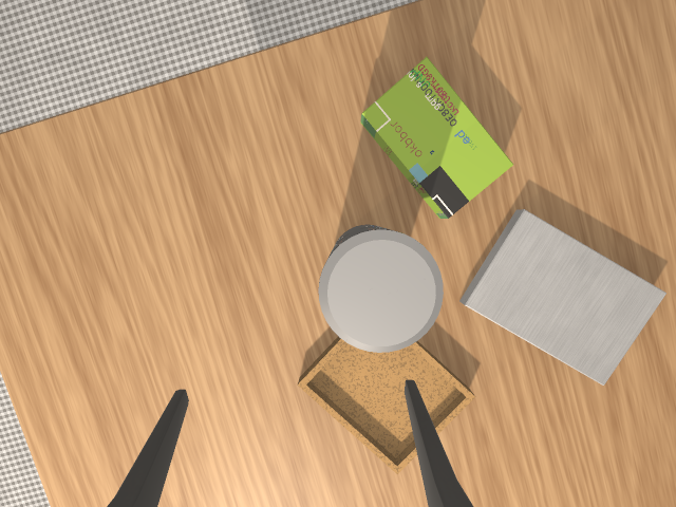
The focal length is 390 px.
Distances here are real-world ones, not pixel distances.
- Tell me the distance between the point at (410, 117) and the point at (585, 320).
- 7.5 in
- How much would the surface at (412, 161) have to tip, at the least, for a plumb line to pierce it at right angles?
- 1 degree
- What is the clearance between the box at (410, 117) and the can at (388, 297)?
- 1.4 in
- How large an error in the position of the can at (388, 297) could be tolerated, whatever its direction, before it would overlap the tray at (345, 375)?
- 0.2 in
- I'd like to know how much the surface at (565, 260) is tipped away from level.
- 0 degrees
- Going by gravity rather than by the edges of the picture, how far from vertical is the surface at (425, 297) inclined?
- 90 degrees
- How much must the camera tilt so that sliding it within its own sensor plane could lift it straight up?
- 85 degrees
